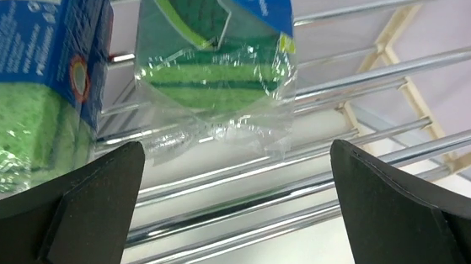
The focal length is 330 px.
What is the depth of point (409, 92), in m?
0.407
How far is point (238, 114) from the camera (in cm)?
16.3
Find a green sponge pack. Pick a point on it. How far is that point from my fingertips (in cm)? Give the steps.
Where the fingertips would meet: at (236, 149), depth ≈ 14.9 cm
Green sponge pack: at (216, 47), depth ≈ 15.0 cm
Ahead = object depth − fingertip depth = 15.0 − 14.9 = 0.1 cm
Right of the fingertips ≈ -0.9 cm
Down from the fingertips ≈ -4.6 cm
Distance = √(ahead² + right² + down²) = √(0.1² + (-0.9)² + (-4.6)²) = 4.7 cm
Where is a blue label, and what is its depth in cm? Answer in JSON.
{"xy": [41, 13], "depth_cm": 15.0}
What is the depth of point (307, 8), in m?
0.457
